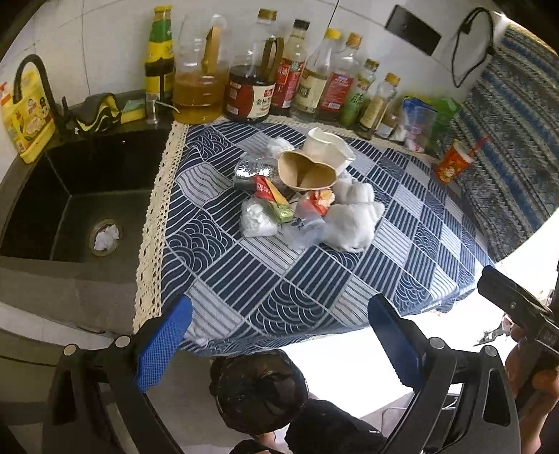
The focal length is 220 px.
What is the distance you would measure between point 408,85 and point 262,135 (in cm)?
47.3

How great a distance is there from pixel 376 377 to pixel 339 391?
0.836 feet

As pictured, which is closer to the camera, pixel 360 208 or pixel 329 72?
pixel 360 208

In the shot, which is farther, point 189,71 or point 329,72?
point 329,72

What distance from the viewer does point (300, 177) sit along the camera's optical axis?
32.4 cm

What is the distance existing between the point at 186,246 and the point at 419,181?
564 millimetres

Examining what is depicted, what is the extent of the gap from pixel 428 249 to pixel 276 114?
457 mm

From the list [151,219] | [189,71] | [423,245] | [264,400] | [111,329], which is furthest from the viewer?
[264,400]

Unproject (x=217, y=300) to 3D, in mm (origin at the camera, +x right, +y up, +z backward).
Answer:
(-73, -86, -242)

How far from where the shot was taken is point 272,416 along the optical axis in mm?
457

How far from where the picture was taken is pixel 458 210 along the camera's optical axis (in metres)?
0.49

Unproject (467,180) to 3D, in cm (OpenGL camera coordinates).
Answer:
(62.7, 16.2, -52.6)

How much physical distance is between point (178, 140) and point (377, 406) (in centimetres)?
154.3

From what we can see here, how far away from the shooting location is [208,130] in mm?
392

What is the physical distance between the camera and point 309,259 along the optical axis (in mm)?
305

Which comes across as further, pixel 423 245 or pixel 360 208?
pixel 423 245

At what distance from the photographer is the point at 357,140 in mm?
517

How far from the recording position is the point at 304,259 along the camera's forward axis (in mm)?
302

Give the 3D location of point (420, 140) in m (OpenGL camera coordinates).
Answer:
(0.451, 0.283, -0.564)

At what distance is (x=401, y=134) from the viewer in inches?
22.02

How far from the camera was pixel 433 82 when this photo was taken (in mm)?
443

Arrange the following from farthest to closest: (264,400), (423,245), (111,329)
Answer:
(264,400) → (423,245) → (111,329)

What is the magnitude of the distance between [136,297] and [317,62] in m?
0.53
